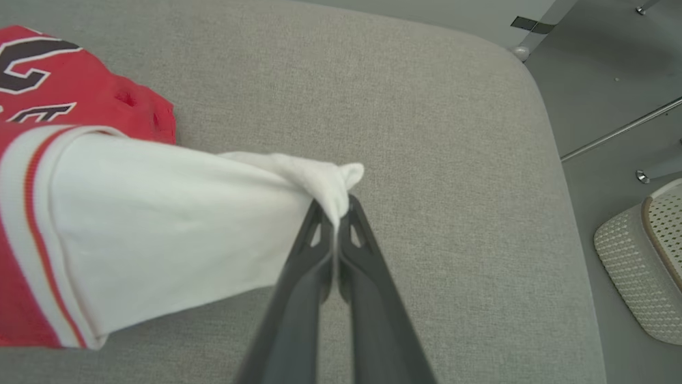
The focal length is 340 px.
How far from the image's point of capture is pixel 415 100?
0.33 meters

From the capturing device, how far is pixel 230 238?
118 millimetres

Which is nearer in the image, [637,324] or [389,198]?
[389,198]

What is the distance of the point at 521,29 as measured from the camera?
54.8 cm

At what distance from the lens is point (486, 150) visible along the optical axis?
0.33 meters

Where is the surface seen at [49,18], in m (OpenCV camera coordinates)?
(-0.283, -0.168, 0.291)

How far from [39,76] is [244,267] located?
0.22m

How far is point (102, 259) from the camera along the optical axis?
0.361 ft

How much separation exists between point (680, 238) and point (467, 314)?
0.62m

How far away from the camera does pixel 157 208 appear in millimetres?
109

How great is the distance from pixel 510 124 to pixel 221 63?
0.30m

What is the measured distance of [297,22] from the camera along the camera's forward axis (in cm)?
35.7

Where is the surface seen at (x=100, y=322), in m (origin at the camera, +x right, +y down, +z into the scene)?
(-0.087, 0.047, 0.117)

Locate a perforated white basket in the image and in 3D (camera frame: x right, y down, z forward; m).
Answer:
(679, 268), at (0.584, 0.133, 0.592)

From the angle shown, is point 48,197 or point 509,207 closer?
point 48,197

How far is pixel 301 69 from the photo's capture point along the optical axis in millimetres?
321

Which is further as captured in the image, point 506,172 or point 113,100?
point 506,172

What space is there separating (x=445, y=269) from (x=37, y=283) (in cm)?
25.0
